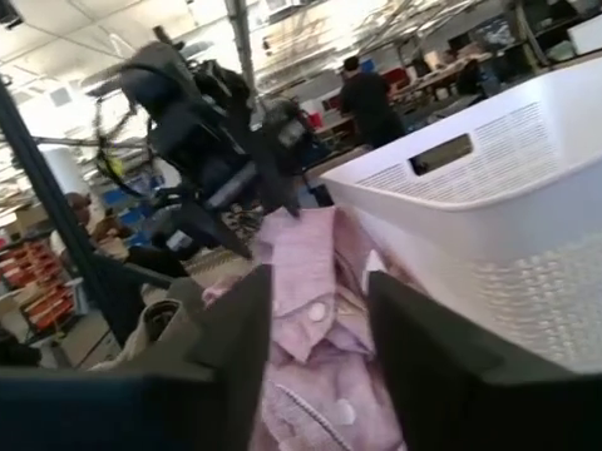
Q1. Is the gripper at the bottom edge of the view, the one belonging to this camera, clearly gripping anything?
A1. It isn't clear, but its blurry dark fingers are right in front of the pink fabric.

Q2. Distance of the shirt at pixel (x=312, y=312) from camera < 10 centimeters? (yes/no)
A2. No.

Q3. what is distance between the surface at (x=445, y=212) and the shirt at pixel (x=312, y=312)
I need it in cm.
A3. 15.0 centimeters.

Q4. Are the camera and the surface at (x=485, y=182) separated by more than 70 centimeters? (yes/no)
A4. No.

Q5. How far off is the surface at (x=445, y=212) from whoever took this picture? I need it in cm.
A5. 16.5 centimeters.

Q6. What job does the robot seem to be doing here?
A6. Handling laundry or clothes

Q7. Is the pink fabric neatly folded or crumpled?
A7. Crumpled

